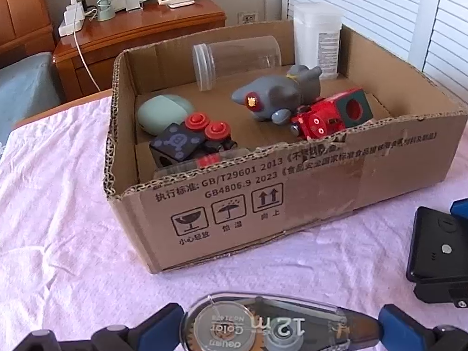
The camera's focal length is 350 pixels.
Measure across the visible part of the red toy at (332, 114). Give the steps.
Real size ~ 6.6 cm
Endpoints: (290, 129), (367, 102)
Size in pixels = sqrt((367 - 290)**2 + (129 - 102)**2) = 82 px
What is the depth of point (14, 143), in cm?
32.5
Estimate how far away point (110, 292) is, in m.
0.21
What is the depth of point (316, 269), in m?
0.23
